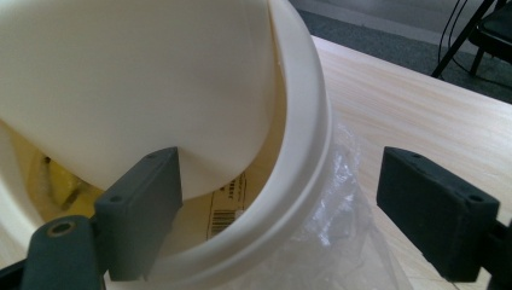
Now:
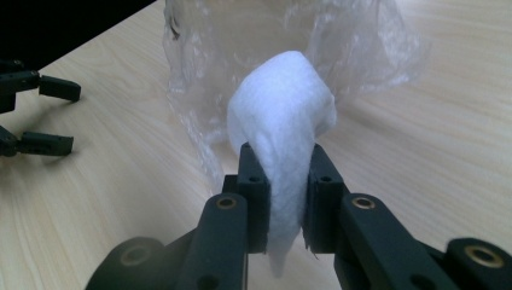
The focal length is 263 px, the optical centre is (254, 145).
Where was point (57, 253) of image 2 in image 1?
out of view
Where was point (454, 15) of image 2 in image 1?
[430, 128]
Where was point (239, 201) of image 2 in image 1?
on the gripper
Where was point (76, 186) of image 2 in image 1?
out of view
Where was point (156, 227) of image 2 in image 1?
out of view
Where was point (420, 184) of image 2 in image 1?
out of view
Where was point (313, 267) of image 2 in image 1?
out of view
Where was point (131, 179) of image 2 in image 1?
out of view
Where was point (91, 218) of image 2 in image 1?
out of view
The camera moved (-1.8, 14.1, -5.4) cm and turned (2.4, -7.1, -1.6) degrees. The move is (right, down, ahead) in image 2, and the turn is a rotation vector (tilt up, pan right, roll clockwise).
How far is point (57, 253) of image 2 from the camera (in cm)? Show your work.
In image 1: out of view, so can't triangulate
Depth ≈ 20.8 cm
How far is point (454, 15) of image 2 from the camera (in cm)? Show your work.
In image 1: (430, 128)
Lens distortion: small
Without the rotation = (430, 128) rotated by (-2.4, 7.1, 1.6) degrees = (482, 144)
Parallax in y = 144 − 15 = 129 px
Pixels from centre = 144 − 145 = -1 px
Depth = (focal length × move down − pixels from centre × move ahead) / parallax = (263 × 14.1 − (-1) × (-5.4)) / 129 = (3708.3 − 5.4) / 129 = 3702.9 / 129 = 28.7 cm
